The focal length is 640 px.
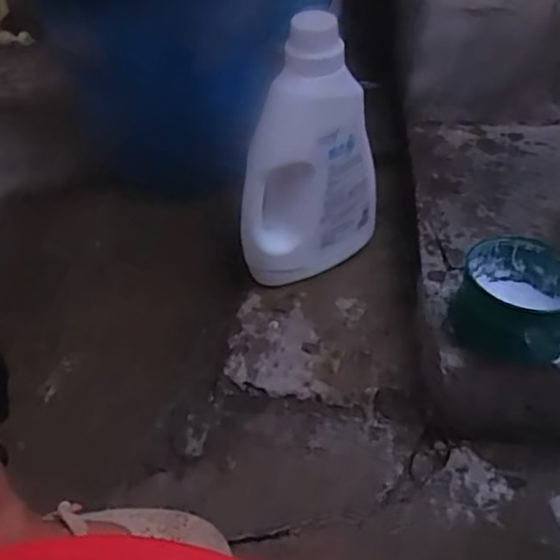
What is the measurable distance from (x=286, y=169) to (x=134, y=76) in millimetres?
279

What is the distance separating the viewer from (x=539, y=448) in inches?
24.79

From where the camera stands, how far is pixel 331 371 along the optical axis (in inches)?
25.61

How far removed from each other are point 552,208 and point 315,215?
0.920ft

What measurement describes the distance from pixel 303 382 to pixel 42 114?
0.743m

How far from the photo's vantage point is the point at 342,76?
0.639m

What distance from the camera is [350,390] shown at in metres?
0.639

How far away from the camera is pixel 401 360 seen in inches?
25.66

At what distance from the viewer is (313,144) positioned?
0.648 metres

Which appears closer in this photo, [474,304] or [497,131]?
[474,304]

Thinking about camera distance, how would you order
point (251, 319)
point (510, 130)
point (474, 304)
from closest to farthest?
point (474, 304)
point (251, 319)
point (510, 130)

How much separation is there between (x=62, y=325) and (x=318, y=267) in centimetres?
29.7

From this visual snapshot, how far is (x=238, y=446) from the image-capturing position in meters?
0.631

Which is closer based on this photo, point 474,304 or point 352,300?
point 474,304

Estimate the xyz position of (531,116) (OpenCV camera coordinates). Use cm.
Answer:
(34.9, -22.7, 86.2)

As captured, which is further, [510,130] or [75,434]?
[510,130]

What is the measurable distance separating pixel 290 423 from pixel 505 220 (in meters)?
0.328

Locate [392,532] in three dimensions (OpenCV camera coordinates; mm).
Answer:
(98, 218, 576)

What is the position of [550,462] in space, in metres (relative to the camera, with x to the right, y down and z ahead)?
(0.256, 0.172, 0.620)

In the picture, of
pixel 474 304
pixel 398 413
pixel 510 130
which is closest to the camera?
pixel 474 304

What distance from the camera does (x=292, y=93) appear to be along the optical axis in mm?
635

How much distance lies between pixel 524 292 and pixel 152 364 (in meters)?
0.384

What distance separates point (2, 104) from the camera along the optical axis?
43.82 inches
